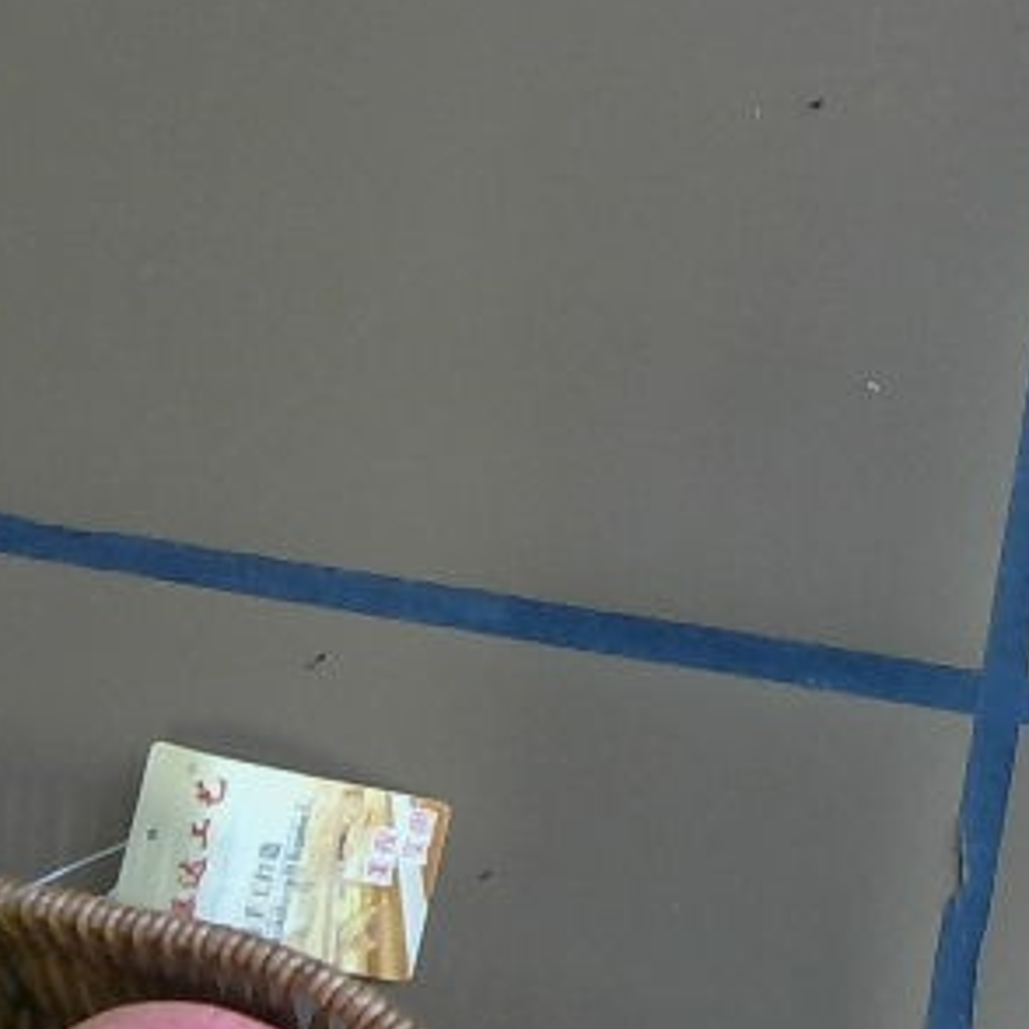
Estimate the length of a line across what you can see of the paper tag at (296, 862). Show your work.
True size ≈ 7.1 cm
Edge pixels: (134, 822), (429, 895)
Apparent size = √((429 - 134)² + (895 - 822)²) = 304 px
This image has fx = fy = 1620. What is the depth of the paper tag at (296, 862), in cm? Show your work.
Distance = focal length · true size / apparent size = 1620 · 7.1 / 304 = 37.8 cm
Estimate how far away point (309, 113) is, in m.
0.395
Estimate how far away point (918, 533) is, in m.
0.365
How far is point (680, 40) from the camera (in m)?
0.383
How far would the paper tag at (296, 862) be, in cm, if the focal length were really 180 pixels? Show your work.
Distance = focal length · true size / apparent size = 180 · 7.1 / 304 = 4.2 cm
